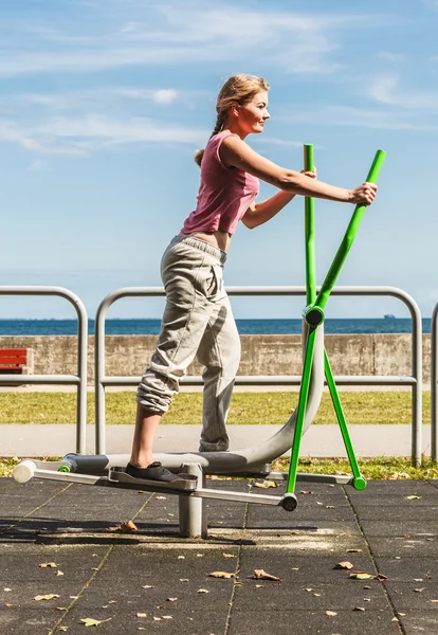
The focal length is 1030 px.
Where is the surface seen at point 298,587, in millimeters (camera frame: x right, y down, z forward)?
(274, 927, 3523)

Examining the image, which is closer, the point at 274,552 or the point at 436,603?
the point at 436,603

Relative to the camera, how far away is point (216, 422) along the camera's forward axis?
4348mm

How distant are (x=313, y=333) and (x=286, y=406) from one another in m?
8.65

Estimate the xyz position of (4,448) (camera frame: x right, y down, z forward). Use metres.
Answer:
(-1.55, 0.95, 7.45)

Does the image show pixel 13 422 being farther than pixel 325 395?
No

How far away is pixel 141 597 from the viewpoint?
11.1ft

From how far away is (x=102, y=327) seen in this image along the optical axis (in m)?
6.57

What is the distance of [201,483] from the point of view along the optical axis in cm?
420

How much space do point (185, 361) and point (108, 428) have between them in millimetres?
4928

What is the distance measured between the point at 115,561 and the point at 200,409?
28.8 ft

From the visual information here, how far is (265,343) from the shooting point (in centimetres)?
1579

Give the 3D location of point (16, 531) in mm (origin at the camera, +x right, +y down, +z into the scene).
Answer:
(-888, 939, 4504)

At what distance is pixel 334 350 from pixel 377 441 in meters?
8.30

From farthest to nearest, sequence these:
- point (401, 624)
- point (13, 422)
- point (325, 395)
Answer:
point (325, 395) > point (13, 422) > point (401, 624)

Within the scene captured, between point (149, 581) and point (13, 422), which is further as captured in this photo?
point (13, 422)

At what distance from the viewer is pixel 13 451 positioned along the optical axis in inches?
286

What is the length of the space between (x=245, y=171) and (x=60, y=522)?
187 cm

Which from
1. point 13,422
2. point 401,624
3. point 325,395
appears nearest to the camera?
point 401,624

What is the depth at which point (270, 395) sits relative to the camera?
14922mm

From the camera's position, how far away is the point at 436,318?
658 centimetres

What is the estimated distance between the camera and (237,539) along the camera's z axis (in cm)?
434

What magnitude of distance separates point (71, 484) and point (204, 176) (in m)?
2.53
